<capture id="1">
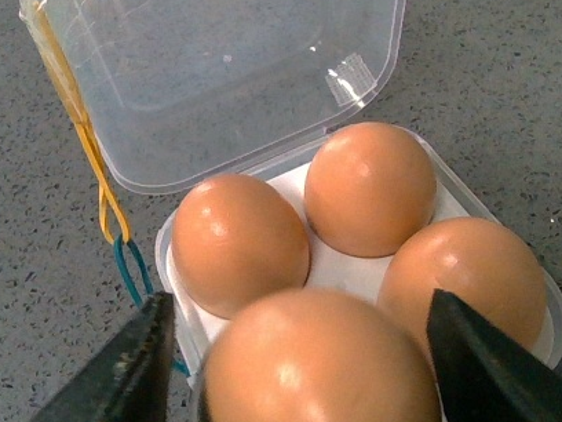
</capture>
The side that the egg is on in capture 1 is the right.
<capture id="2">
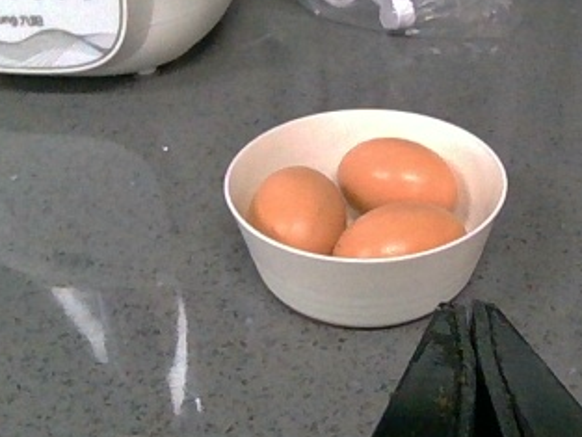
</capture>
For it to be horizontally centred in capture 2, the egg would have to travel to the left.
